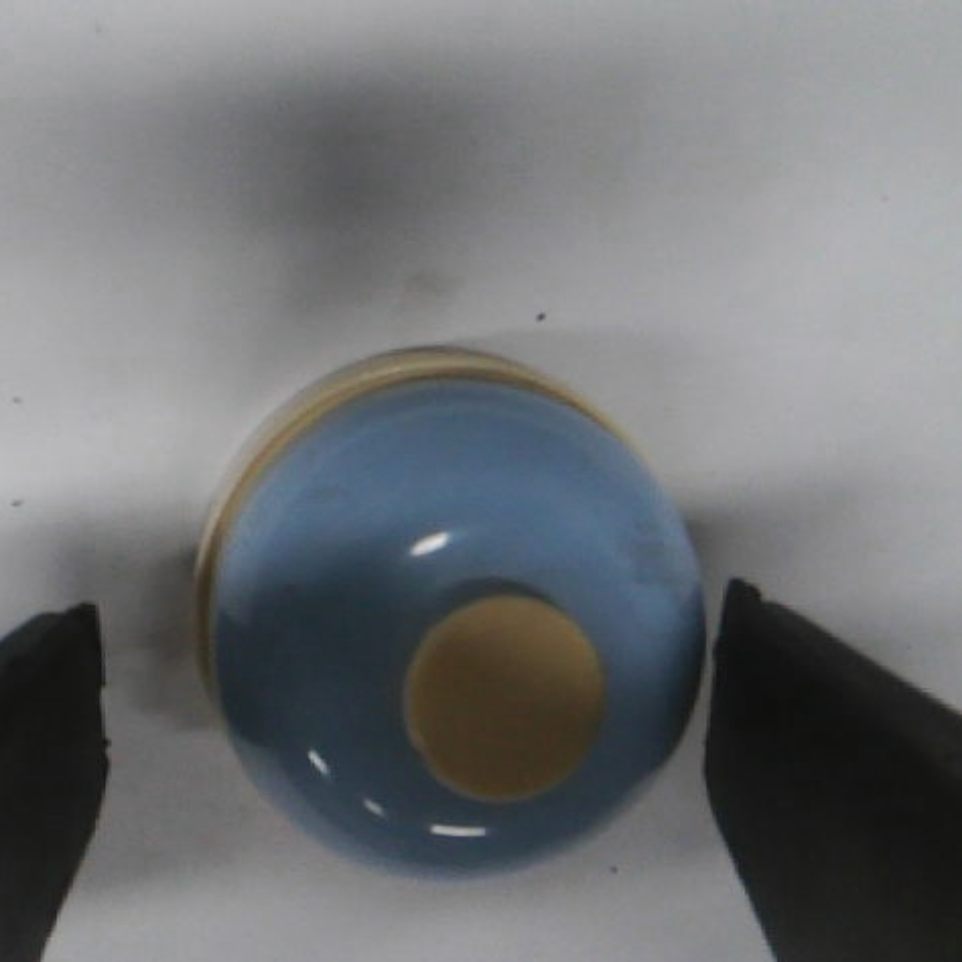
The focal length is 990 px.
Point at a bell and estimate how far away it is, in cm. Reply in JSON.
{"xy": [455, 640], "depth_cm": 9.7}
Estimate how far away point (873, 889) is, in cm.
8.3
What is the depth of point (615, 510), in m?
0.107
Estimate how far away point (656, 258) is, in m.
0.139
